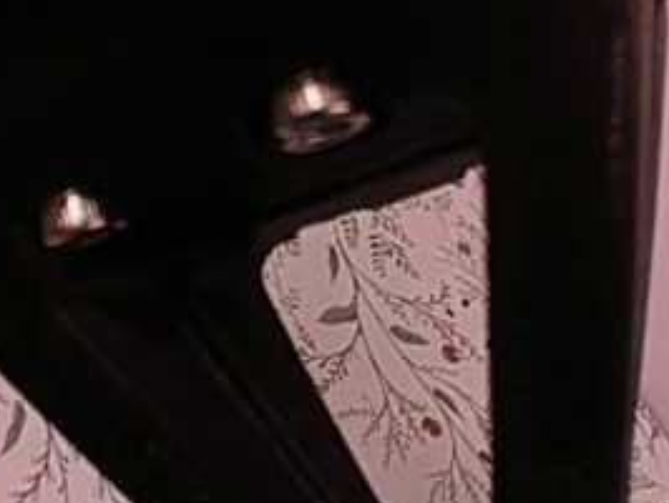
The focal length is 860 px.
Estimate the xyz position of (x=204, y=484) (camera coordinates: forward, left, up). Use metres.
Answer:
(0.063, 0.010, -0.017)

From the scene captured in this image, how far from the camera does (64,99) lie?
2.10 inches

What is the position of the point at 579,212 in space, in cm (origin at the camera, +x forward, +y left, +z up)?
(4.4, -1.3, 0.2)

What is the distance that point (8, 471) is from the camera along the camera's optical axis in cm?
39.3

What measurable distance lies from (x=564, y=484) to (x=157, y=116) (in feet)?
0.111

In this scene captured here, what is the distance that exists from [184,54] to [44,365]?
2.6cm

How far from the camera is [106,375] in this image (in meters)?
0.061

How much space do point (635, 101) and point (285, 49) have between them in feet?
0.065

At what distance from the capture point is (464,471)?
20.81 inches

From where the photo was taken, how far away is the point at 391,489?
0.492m

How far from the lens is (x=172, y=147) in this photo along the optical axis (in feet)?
0.175

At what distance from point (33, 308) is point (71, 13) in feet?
0.070

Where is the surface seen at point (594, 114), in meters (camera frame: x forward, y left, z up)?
(0.042, -0.013, 0.007)

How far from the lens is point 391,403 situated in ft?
1.781

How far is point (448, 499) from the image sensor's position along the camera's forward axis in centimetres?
50.8

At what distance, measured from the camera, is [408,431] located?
53.2 cm
